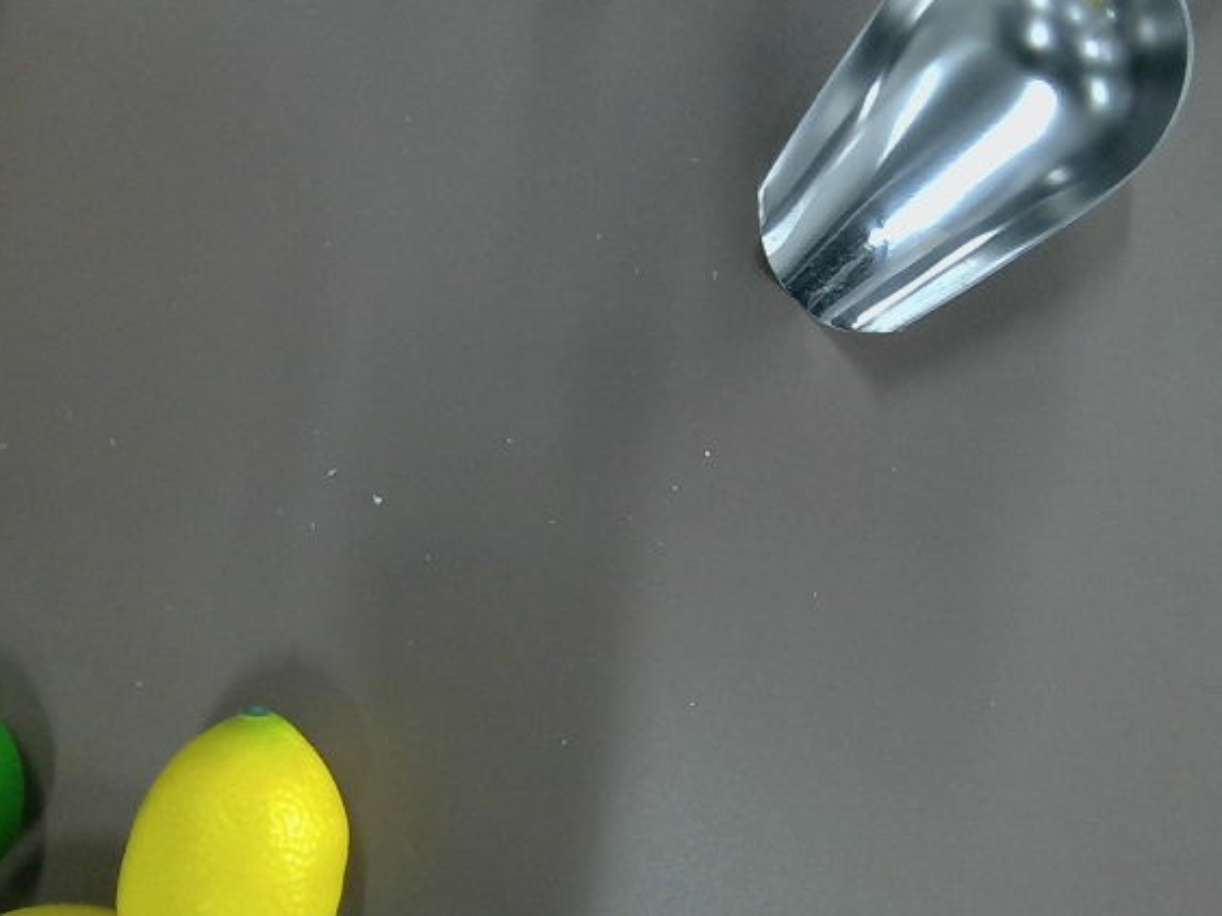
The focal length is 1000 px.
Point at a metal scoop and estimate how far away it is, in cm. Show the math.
Location: (1019, 72)
Edge pixels: (883, 3), (1089, 209)
Size in pixels = √((1089 - 883)² + (209 - 3)²) = 291 px
Physical size ≈ 9.3 cm
Depth = focal length × physical size / size in pixels = 1000 × 9.3 / 291 = 32.0 cm
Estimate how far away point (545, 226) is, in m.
0.360
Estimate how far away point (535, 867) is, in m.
0.349
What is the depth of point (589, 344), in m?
0.357
